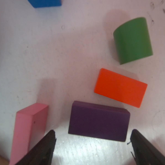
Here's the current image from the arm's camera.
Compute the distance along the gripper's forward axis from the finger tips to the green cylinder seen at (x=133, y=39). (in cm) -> That'd be 2.3 centimetres.
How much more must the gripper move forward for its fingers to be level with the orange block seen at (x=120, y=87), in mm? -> Around 21 millimetres forward.
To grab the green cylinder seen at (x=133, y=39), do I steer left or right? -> For the green cylinder seen at (x=133, y=39), it's right.
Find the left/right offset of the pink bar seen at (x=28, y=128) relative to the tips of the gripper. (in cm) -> Close to 5.6 centimetres to the left.
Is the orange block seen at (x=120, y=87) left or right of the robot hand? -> Pretty sure it's right.
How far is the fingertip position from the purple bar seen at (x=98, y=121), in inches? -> roughly 0.5 inches
